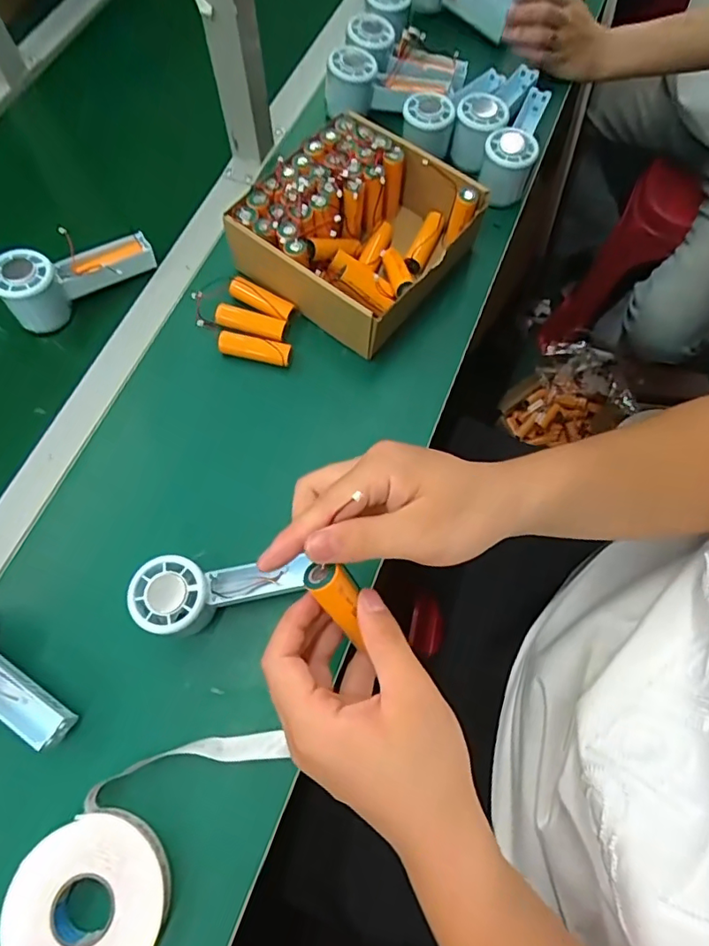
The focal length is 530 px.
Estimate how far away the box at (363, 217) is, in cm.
55.0
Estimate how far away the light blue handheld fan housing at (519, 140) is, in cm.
61.5
